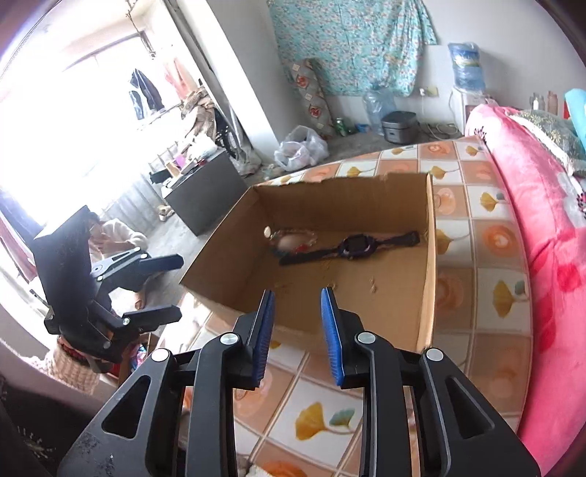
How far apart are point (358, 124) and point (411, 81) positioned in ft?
2.154

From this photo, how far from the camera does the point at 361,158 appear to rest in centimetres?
53.0

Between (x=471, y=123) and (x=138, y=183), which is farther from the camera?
(x=138, y=183)

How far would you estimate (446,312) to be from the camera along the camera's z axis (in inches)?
8.78

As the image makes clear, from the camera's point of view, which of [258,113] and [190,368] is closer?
[190,368]

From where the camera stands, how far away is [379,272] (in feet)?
0.999

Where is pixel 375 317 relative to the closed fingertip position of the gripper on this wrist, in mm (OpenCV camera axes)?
(95, 59, 132)

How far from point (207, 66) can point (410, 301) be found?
1976 millimetres

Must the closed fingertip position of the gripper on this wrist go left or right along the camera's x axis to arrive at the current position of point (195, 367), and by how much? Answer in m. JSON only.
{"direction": "left", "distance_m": 0.037}

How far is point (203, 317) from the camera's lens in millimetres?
366

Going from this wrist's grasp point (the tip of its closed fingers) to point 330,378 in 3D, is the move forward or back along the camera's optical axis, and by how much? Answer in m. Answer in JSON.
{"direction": "forward", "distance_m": 0.100}

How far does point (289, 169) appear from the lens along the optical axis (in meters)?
1.618

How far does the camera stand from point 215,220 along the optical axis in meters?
1.610

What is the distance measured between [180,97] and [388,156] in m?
2.372

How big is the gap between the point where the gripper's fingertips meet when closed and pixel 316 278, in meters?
0.213

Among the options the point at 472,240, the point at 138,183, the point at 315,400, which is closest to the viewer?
the point at 315,400

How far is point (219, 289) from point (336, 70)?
1953mm

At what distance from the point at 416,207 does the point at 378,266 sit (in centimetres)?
10.2

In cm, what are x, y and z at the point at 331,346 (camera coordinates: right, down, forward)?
(1.3, 4.2, 8.2)

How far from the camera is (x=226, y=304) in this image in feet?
1.111

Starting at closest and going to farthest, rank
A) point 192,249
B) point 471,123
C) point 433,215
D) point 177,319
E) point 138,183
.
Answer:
point 177,319 < point 433,215 < point 471,123 < point 192,249 < point 138,183

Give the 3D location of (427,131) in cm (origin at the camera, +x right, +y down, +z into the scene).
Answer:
(101.7, -87.1, 142.4)

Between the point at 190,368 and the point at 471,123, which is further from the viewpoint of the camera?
the point at 471,123

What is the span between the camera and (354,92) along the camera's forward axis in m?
1.585

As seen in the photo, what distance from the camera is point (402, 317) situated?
24.6 centimetres

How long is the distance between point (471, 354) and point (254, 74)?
1.912 m

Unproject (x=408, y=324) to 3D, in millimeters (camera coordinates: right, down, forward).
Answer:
(131, 100, 237)
